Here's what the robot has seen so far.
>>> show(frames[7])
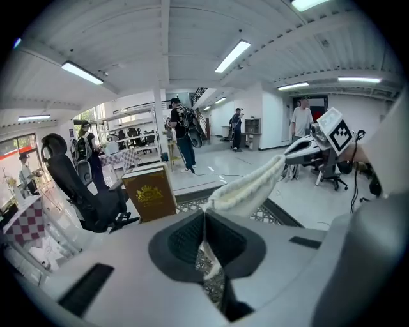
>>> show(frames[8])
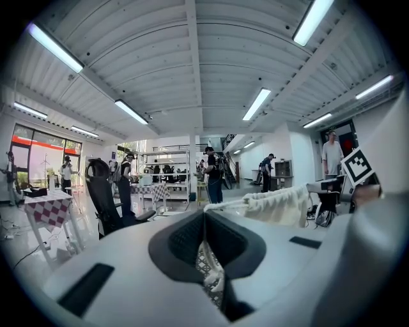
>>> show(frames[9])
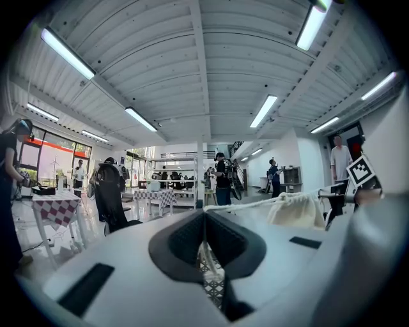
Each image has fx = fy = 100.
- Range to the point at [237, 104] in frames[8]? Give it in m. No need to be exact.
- The point at [237, 104] in frames[8] sits 2.4 m from the camera.
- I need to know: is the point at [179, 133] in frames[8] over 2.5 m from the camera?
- yes
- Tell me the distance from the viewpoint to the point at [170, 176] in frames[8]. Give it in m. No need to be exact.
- The estimated depth of the point at [170, 176] in frames[8] from the camera is 4.1 m.
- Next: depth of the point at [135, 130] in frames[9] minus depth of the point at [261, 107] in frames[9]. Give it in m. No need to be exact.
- The depth of the point at [135, 130] in frames[9] minus the depth of the point at [261, 107] in frames[9] comes out to 1.4 m.
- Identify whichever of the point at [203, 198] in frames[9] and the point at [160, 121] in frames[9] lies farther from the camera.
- Out of the point at [203, 198] in frames[9] and the point at [160, 121] in frames[9], the one further from the camera is the point at [203, 198] in frames[9].
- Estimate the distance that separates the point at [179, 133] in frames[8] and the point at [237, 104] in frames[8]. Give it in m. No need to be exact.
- The real-world distance between the point at [179, 133] in frames[8] and the point at [237, 104] in frames[8] is approximately 2.5 m.
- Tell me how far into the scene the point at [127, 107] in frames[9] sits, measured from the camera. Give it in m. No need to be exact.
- In camera coordinates, the point at [127, 107] in frames[9] has a depth of 1.6 m.
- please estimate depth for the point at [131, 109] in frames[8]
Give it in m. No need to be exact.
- The point at [131, 109] in frames[8] appears at a camera distance of 1.8 m.
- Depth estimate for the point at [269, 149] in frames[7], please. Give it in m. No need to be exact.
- From the look of it, the point at [269, 149] in frames[7] is 3.7 m from the camera.
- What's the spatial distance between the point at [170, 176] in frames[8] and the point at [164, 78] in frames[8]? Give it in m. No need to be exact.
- A straight line from the point at [170, 176] in frames[8] to the point at [164, 78] in frames[8] would be 3.6 m long.
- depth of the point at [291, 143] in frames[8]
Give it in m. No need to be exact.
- The point at [291, 143] in frames[8] is at a depth of 2.9 m.
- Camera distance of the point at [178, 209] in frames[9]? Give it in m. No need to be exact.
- The z-distance from the camera to the point at [178, 209] in frames[9] is 3.1 m.
